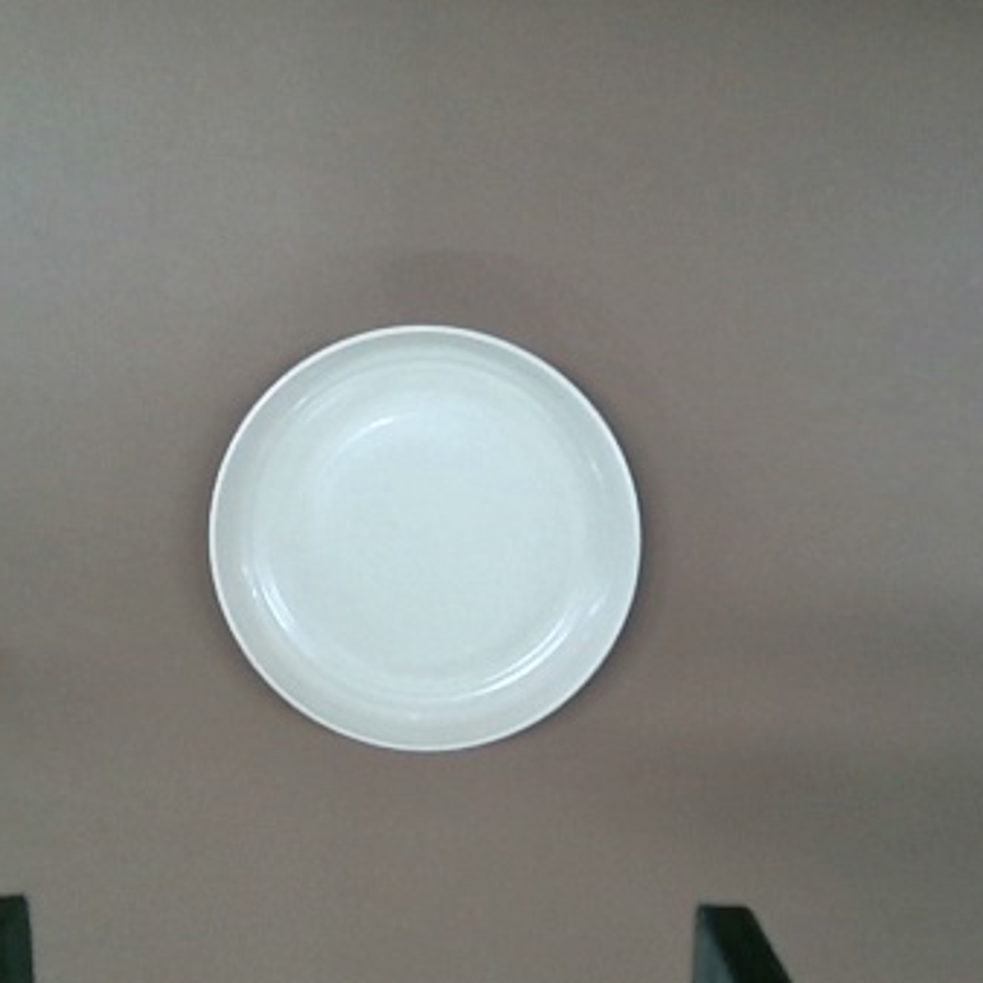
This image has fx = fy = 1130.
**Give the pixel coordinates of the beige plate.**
(x=426, y=536)

